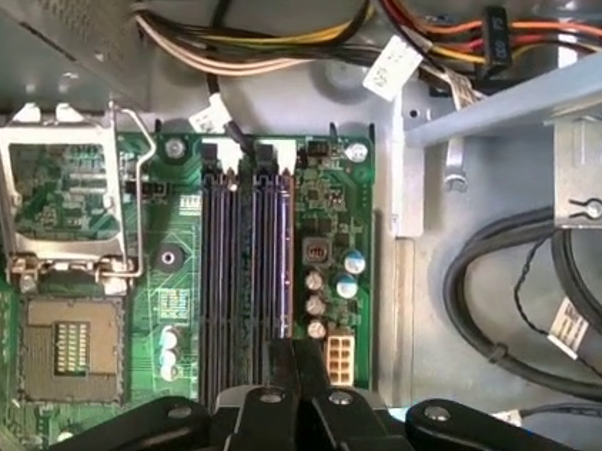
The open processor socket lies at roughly 22.3 centimeters from the camera.
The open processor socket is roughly 4.1 centimeters across.
